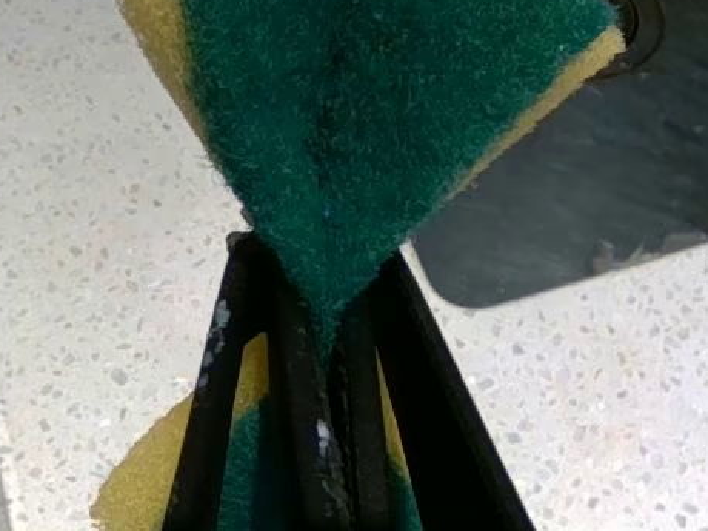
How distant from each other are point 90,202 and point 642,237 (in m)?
0.389

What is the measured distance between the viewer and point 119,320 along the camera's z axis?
0.315 meters

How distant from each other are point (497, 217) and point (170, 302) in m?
0.335

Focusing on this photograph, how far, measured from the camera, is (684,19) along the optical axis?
710 mm

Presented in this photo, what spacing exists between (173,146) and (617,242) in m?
0.350

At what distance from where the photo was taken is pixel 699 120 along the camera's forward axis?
0.669 meters

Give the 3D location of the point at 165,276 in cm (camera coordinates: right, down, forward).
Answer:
(-6.2, 0.4, 32.4)

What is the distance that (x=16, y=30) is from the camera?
36.3 cm

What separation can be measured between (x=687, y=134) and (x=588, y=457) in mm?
412

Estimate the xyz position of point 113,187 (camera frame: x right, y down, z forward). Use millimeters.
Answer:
(-83, -27, 337)

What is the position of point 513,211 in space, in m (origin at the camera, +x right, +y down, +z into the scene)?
(0.093, -0.032, 0.622)

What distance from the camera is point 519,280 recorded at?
60.1cm

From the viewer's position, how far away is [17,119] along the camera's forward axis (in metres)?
0.345

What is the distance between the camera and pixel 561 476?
29.6 centimetres

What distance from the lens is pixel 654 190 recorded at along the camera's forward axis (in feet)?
2.100

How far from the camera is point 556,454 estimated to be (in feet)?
0.979
